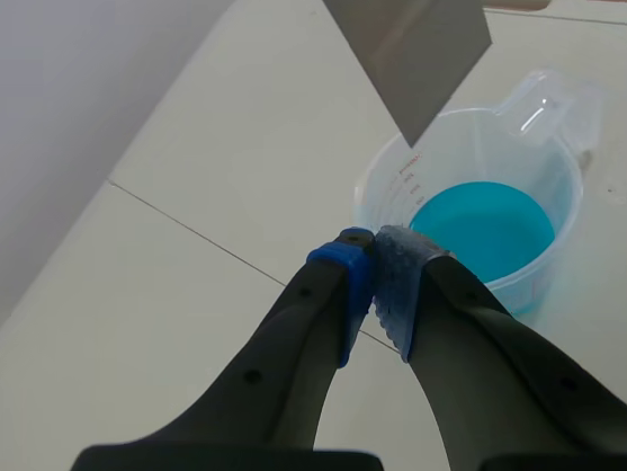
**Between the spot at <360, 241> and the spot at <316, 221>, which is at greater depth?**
My answer is the spot at <316, 221>.

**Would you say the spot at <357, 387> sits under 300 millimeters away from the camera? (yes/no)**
yes

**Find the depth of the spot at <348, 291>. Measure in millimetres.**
Depth: 107 millimeters.

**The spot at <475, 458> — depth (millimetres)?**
I'd say 79 millimeters.

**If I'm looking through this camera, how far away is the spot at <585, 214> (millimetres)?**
238 millimeters.

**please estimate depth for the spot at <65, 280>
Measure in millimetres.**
I'd estimate 419 millimeters.

